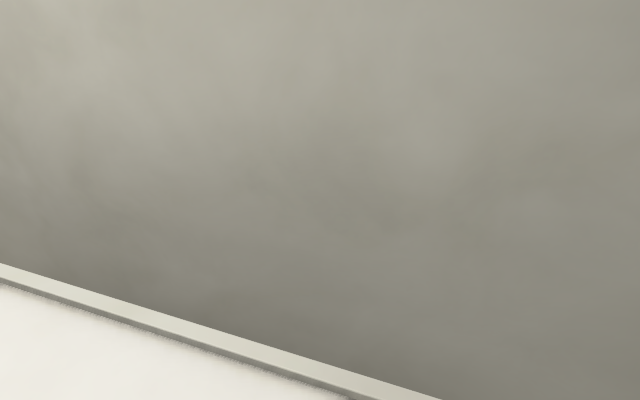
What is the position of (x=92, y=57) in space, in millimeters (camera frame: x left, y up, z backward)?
(469, 294, -621)

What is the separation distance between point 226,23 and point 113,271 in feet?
2.640

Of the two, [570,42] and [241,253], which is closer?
[570,42]

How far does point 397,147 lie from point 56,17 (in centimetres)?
72.3

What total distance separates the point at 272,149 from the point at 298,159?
56 mm

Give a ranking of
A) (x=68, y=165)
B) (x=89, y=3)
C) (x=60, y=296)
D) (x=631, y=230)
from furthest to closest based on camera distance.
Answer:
(x=68, y=165) → (x=89, y=3) → (x=631, y=230) → (x=60, y=296)

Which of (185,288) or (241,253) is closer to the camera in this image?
(241,253)

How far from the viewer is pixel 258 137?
0.595 metres

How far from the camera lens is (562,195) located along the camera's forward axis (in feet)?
1.608

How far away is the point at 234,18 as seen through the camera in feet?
1.684

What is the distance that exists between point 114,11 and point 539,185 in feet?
2.685

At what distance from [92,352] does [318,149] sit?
430 millimetres

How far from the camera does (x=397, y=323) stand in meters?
0.698

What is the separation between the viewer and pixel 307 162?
1.933ft

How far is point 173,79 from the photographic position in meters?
0.592

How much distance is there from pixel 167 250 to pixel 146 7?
55.9 centimetres

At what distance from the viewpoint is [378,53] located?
0.476 m

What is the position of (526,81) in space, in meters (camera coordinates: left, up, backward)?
(-0.301, 0.173, -0.440)

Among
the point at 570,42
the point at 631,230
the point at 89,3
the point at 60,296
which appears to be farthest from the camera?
the point at 89,3

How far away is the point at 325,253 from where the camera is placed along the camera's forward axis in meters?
0.670

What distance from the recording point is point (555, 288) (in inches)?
22.03

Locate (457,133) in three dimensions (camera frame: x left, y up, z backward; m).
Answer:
(-0.225, 0.109, -0.494)

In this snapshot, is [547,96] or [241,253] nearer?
[547,96]
